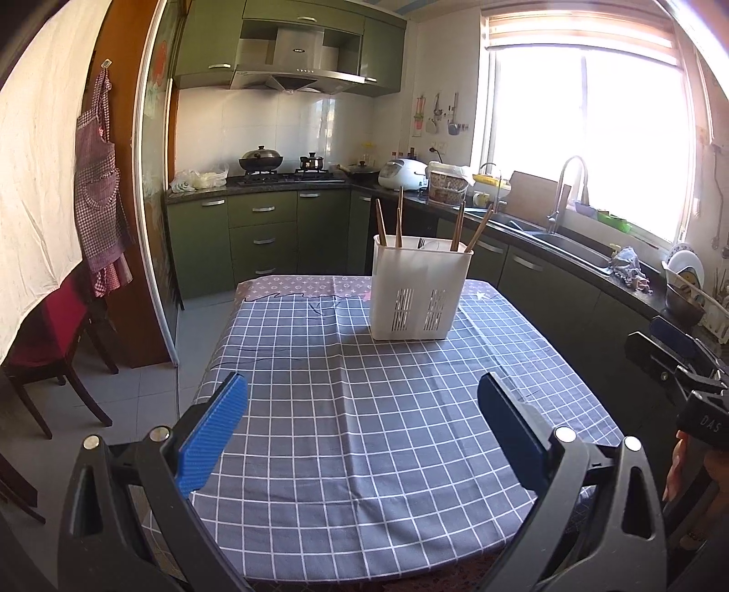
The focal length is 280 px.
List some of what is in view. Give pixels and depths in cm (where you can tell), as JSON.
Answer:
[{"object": "checked cloth", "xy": [364, 410], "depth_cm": 32.1}, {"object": "red chair", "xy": [49, 337]}, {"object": "white slotted utensil holder", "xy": [419, 291], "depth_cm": 40.8}]

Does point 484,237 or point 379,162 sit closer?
point 484,237

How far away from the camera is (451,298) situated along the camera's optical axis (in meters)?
0.419

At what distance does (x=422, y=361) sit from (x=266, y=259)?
5.498 feet

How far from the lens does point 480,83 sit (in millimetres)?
1327

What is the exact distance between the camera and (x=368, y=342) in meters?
0.442

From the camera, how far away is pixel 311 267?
6.826ft

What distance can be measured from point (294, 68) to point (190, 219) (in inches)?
48.00

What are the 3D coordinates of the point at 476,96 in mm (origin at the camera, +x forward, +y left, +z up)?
(1384, -760, 1333)

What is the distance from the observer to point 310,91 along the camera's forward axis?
1.846m

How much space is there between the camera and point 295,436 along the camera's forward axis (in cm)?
27.7

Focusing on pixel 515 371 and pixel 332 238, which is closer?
pixel 515 371

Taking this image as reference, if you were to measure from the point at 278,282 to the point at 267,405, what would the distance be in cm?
35.0

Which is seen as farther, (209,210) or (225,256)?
(225,256)

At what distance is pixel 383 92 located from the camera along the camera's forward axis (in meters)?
1.934

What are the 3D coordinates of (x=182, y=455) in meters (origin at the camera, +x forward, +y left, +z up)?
(0.058, 0.051, -0.045)

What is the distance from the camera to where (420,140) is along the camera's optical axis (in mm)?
1904

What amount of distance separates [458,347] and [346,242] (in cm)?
177.2
